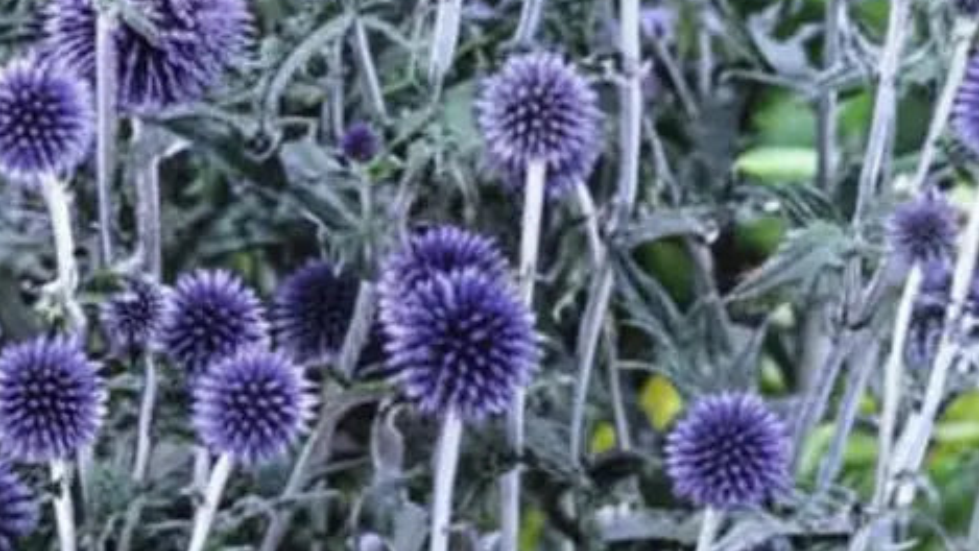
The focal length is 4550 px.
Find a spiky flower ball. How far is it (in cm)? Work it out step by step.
Location: (153, 15)
Edge pixels: (44, 17), (245, 13)
Span in pixels = √((245 − 44)² + (17 − 13)²) = 201 px
Physical span ≈ 5.1 cm
Distance = focal length × physical span / span in pixels = 4550 × 5.1 / 201 = 115.4 cm
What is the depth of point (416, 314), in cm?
112.4
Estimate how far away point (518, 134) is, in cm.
114.6
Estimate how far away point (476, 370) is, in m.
1.12
